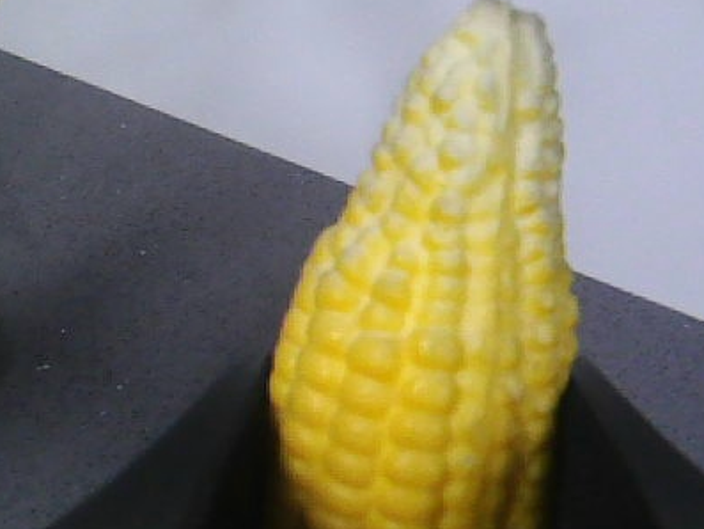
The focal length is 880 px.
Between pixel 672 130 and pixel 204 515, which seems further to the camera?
pixel 672 130

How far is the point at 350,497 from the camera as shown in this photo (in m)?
0.084

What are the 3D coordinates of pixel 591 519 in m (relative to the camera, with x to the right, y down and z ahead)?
(0.025, 0.026, 0.091)

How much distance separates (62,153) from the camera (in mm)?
788

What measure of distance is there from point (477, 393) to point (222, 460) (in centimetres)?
2.6

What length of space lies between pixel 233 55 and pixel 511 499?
0.687 metres

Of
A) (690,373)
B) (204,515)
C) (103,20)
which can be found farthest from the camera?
(103,20)

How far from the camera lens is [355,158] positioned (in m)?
0.731

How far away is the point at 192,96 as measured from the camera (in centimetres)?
79.1

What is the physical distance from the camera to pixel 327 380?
9.6 cm

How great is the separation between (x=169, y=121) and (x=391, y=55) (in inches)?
10.46

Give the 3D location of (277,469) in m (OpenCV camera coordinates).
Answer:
(-0.008, 0.023, 0.102)

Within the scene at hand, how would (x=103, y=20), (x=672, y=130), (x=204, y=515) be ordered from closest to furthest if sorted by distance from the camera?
(x=204, y=515) < (x=672, y=130) < (x=103, y=20)

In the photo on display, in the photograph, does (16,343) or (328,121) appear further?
(328,121)

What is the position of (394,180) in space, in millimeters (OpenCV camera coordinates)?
(5, -9, 98)

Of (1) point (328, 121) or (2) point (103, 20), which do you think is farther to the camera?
(2) point (103, 20)

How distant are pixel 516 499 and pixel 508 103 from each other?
41 mm

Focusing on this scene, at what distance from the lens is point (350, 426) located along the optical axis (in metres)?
0.095

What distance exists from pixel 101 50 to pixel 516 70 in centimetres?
78.4

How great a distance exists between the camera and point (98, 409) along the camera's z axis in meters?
0.594

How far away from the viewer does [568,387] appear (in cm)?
10.2

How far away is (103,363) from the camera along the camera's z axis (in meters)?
0.622

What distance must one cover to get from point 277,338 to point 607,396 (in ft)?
1.783
